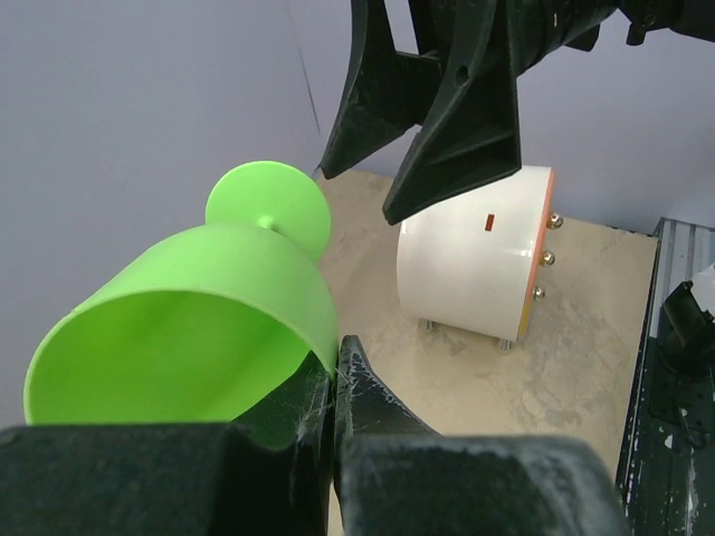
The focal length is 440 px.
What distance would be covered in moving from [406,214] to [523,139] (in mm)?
665

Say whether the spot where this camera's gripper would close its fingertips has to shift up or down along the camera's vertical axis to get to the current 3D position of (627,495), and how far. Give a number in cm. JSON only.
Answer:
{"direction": "down", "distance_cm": 24.9}

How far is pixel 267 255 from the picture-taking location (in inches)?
5.35

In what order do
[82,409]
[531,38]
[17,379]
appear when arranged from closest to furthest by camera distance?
[82,409] < [531,38] < [17,379]

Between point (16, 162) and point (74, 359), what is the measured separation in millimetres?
535

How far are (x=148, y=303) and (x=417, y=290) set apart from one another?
45.7 centimetres

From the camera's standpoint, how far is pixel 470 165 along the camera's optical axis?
0.787 feet

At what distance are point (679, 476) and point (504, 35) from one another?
0.589 m

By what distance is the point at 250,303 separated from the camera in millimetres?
105

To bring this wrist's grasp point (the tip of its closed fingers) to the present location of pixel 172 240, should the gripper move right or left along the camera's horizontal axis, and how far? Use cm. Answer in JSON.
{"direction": "left", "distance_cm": 5.1}

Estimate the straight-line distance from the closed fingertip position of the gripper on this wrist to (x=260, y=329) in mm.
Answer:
47

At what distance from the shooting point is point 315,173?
104.1cm

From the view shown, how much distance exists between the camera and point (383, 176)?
996mm

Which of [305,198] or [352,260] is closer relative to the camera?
[305,198]

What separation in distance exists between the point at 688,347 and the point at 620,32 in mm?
446

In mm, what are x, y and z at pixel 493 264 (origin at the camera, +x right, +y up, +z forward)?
(155, 9, 518)

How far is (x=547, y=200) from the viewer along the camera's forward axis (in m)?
0.517

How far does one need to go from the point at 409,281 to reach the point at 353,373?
0.479 metres

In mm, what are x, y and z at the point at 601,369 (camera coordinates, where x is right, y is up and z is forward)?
(351, -143, 634)

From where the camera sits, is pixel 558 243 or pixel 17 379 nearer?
pixel 17 379

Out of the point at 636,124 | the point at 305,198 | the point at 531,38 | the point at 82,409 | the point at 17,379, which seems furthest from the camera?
the point at 636,124

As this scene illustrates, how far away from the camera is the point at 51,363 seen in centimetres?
11.2

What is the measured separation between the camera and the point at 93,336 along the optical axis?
0.424ft

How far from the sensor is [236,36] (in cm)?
74.5

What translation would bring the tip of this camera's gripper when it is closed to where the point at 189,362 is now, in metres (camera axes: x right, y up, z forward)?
(-0.059, -0.010, 0.019)

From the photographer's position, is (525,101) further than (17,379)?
Yes

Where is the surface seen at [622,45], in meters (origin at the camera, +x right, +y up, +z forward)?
(0.379, 0.331, 0.627)
